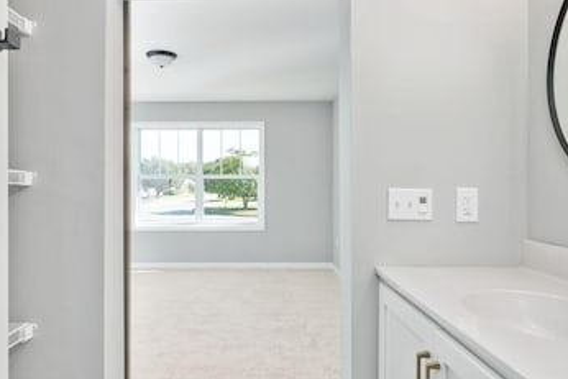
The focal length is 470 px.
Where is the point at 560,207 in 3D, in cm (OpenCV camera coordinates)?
(96, 6, 170)

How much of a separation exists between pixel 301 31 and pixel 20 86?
247cm

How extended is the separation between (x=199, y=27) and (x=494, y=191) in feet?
8.56

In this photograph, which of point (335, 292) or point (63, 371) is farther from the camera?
point (335, 292)

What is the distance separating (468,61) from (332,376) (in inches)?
84.1

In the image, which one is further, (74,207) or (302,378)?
(302,378)

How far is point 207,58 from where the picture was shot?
4.57 metres

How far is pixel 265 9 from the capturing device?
3.23 meters

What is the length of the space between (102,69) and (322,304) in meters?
3.87

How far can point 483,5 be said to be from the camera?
1851 mm

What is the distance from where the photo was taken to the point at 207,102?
7.05m

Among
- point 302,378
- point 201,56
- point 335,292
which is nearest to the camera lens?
point 302,378

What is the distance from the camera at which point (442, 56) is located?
185 cm

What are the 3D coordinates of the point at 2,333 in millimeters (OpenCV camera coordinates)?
(-659, 337, 1058)

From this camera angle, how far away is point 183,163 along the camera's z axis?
23.5 feet

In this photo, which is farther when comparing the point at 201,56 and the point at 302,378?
the point at 201,56

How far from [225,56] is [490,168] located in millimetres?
3214

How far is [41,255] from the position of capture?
177cm

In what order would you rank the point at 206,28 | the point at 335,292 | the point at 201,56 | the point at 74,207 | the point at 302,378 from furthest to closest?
the point at 335,292 → the point at 201,56 → the point at 206,28 → the point at 302,378 → the point at 74,207

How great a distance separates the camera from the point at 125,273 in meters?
2.05

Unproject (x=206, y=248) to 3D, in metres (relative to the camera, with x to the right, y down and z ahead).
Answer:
(-1.23, 0.91, 7.19)

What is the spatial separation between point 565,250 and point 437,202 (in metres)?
0.45

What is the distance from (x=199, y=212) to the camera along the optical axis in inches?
285
